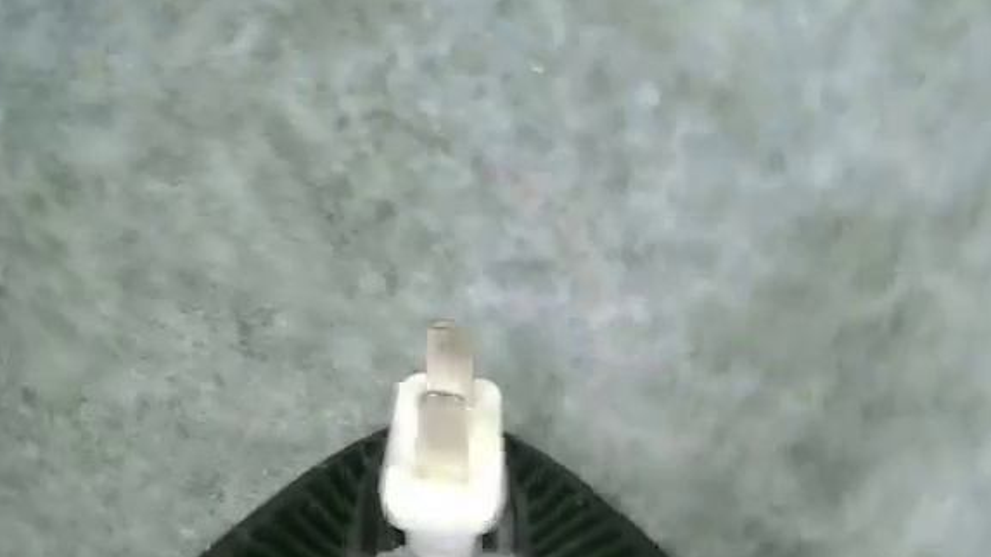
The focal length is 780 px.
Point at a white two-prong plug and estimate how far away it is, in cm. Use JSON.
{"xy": [441, 485], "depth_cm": 11.3}
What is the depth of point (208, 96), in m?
0.122
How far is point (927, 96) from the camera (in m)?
0.114
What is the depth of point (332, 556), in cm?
9.5
